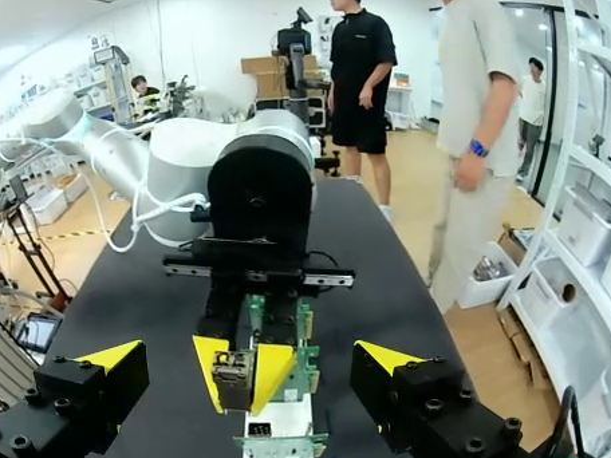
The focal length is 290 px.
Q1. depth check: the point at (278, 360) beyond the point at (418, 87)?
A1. no

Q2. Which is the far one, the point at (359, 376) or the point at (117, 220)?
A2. the point at (117, 220)

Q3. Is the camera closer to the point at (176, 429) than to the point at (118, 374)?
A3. no

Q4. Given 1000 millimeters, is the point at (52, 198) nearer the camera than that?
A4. no

